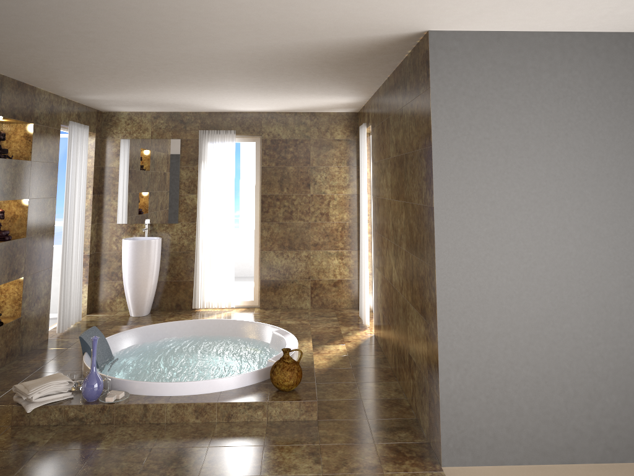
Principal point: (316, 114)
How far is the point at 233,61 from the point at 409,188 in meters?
1.63

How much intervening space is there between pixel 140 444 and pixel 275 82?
296cm

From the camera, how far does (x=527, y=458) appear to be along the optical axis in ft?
9.85

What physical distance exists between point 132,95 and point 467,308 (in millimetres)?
4085

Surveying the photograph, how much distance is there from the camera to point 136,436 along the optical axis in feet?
11.0

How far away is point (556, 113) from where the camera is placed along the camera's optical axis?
3261 mm

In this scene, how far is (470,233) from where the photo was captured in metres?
3.15

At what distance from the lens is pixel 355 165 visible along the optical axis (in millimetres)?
6994

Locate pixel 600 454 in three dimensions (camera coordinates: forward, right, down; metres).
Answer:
(3.02, 1.60, 1.92)

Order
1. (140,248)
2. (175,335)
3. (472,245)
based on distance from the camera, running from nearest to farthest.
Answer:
(472,245) → (175,335) → (140,248)

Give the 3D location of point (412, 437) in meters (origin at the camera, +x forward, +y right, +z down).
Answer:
(3.33, 0.59, 2.00)

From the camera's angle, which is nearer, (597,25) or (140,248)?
(597,25)

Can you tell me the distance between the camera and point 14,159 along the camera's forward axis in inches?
189

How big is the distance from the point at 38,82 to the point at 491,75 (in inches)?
157

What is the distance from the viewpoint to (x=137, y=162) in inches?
271

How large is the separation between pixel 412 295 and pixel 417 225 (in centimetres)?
55

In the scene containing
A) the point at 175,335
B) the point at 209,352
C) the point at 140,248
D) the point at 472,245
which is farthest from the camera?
the point at 140,248

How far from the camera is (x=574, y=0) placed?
2.77 metres

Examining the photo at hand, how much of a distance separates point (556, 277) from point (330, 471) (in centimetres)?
167

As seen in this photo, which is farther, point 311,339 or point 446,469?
point 311,339

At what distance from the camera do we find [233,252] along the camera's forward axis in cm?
679

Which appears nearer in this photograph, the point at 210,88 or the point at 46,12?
the point at 46,12

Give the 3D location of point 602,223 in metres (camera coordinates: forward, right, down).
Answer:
(3.19, 1.70, 0.65)
